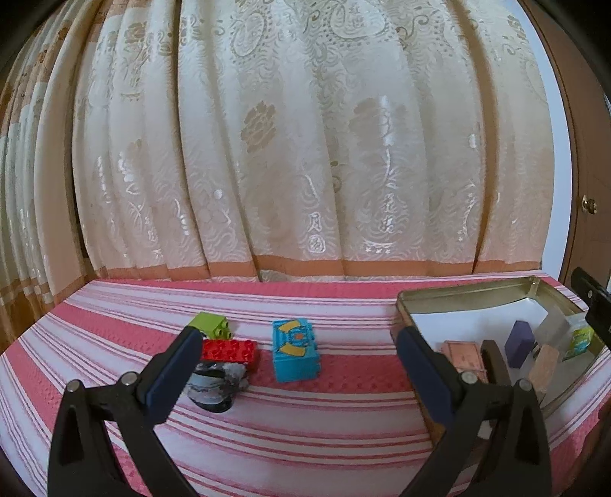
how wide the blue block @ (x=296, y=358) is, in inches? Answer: 1.6 in
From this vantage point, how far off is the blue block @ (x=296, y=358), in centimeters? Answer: 19.7 cm
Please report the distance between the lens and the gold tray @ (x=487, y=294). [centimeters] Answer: 25.2 cm
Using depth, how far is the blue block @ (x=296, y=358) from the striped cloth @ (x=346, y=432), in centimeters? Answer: 8.1 cm
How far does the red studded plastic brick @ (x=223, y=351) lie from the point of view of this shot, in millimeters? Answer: 222 mm
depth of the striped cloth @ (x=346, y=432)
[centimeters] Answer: 14.8 cm
